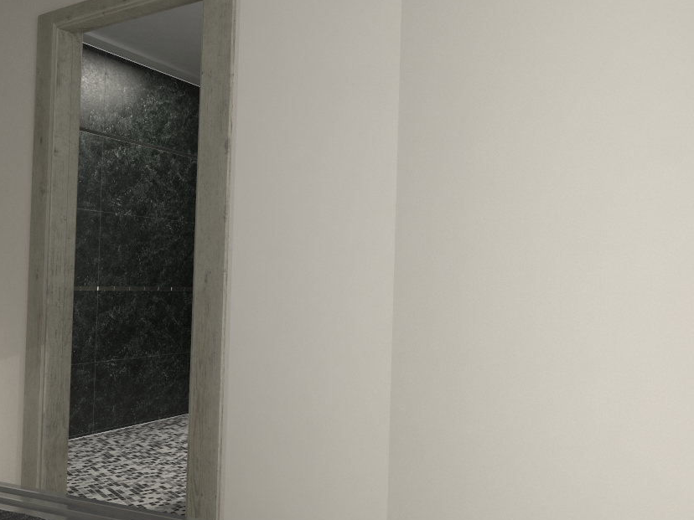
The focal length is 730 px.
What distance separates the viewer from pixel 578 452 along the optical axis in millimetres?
2234

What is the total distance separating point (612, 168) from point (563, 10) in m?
0.56

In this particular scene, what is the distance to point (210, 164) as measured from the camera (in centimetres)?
318

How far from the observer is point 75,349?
5438 mm

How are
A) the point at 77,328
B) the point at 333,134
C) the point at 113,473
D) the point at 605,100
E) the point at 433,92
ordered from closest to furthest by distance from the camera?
1. the point at 605,100
2. the point at 433,92
3. the point at 333,134
4. the point at 113,473
5. the point at 77,328

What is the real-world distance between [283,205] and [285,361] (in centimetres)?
62

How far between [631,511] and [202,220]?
6.70 feet

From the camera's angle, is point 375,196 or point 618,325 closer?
point 618,325

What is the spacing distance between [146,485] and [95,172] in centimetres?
242

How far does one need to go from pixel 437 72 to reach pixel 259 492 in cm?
178

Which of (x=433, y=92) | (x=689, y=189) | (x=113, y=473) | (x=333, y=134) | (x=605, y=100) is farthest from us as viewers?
(x=113, y=473)

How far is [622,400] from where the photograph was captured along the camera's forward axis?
84.7 inches

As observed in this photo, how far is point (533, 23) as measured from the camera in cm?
240

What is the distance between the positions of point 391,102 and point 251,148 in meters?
0.64

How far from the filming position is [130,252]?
5866 mm

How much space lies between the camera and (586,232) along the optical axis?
2.25 metres

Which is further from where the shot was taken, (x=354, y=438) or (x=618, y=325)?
(x=354, y=438)

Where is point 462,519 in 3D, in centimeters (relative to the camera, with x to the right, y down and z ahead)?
(40, 90, 250)

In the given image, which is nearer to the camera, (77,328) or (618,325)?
(618,325)

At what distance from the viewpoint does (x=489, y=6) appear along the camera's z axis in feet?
8.25

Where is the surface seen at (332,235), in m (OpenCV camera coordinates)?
(-0.05, -0.09, 2.86)

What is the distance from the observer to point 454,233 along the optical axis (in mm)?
2564

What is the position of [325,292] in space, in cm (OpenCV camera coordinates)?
(-8, 13, 287)
